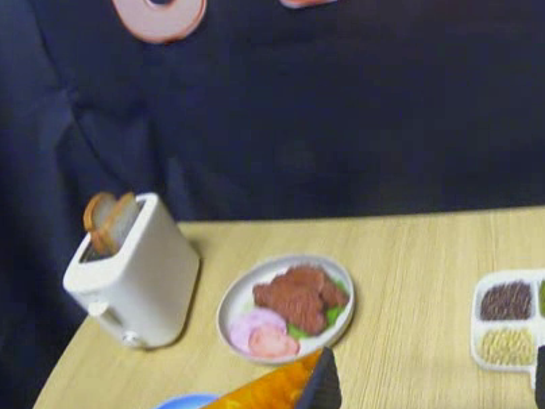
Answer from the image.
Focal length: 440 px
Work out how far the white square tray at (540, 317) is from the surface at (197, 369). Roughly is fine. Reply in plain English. About 18 in, straight-line.
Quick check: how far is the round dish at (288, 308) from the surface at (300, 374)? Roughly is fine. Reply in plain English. Best guess: 19 in.
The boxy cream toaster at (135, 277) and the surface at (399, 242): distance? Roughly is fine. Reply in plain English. Close to 16 in.
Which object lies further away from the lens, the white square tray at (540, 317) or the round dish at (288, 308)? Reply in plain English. The round dish.
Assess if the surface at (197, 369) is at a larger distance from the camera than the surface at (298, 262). No.
